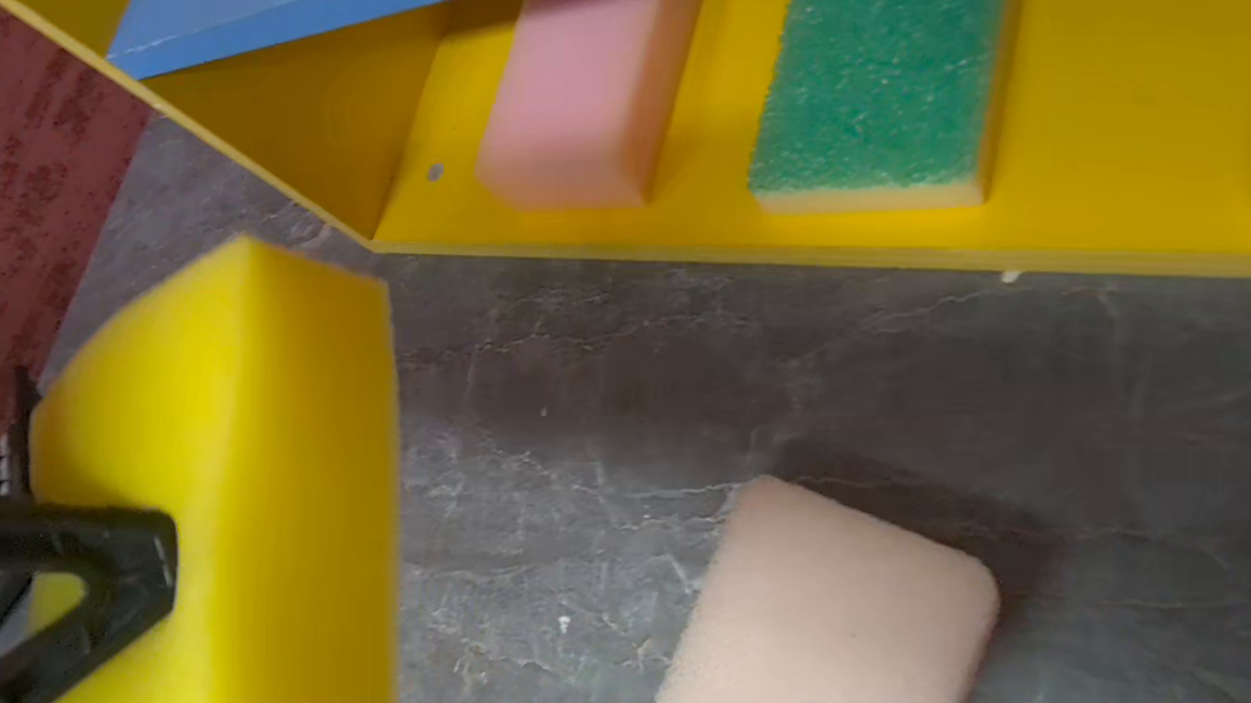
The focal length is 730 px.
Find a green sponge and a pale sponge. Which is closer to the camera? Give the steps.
Green sponge: at (877, 119), depth ≈ 22.0 cm
Pale sponge: at (812, 695), depth ≈ 19.0 cm
Depths: 19.0 < 22.0
Closer to the camera: pale sponge
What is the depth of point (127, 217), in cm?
57.6
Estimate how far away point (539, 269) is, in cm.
32.3
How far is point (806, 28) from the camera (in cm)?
24.2
